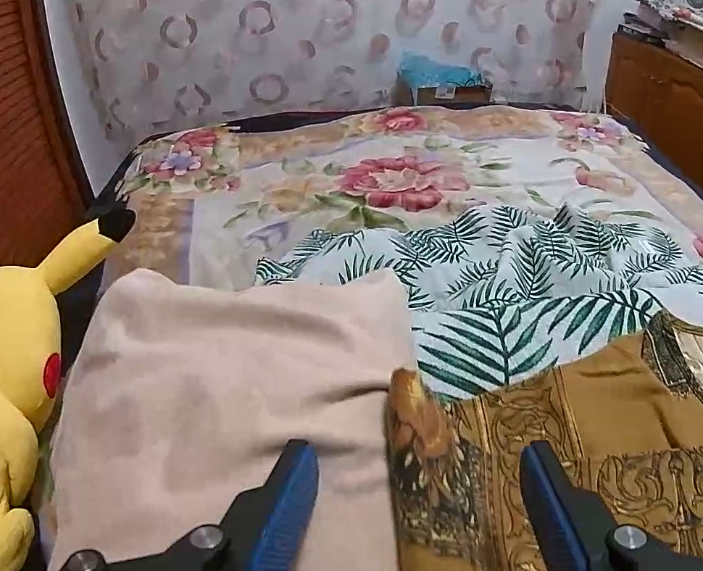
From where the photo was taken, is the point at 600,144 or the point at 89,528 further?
the point at 600,144

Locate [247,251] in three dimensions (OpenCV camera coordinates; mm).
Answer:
(-177, -59, 745)

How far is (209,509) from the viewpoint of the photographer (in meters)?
0.107

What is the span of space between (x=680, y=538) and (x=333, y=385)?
0.481 ft

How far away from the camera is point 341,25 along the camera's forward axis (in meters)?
1.572

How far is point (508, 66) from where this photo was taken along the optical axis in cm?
169.3

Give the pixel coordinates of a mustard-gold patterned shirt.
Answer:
(680, 507)

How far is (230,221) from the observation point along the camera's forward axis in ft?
2.729

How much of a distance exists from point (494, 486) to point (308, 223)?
69.2cm

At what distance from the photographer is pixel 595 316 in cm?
21.2

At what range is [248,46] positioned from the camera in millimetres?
1574

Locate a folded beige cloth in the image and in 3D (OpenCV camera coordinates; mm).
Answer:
[223, 406], at (-42, 37, 135)

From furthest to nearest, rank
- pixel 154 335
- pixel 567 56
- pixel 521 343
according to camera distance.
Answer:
1. pixel 567 56
2. pixel 521 343
3. pixel 154 335

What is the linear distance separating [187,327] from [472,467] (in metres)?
0.126

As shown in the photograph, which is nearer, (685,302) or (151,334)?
(151,334)

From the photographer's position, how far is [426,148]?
102.7cm

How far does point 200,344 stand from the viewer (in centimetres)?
16.7

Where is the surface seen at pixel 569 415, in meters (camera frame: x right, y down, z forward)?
(0.090, 0.054, 0.165)

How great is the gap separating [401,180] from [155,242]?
19.58 inches
